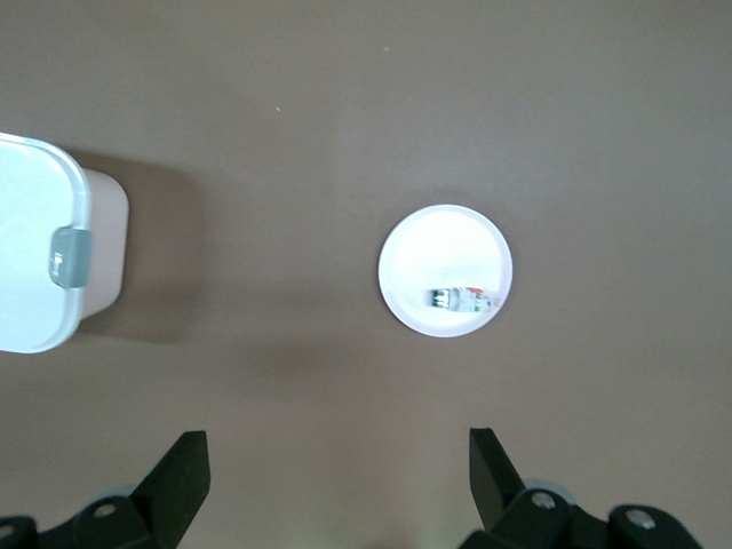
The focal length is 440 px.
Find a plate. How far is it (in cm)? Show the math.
Location: (446, 245)
Opposite edges: (379, 271), (511, 271)
Span in the image = 511 - 379 = 132 px
Real span ≈ 18.5 cm
Distance = focal length · real span / span in the image = 440 · 18.5 / 132 = 61.7 cm
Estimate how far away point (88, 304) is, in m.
0.54
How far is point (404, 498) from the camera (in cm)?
67.3
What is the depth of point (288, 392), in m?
0.65
